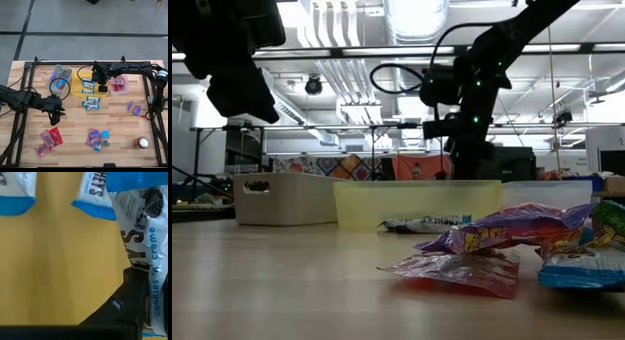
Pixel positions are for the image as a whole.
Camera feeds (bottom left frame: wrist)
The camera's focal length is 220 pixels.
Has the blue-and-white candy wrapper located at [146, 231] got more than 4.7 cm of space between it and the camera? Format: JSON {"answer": true}
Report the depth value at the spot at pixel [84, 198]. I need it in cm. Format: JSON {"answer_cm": 13}
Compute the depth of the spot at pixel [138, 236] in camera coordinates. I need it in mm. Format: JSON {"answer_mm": 80}
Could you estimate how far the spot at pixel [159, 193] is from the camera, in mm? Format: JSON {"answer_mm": 74}
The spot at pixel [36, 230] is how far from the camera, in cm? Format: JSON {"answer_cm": 15}
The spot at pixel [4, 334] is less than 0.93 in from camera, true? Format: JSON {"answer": false}
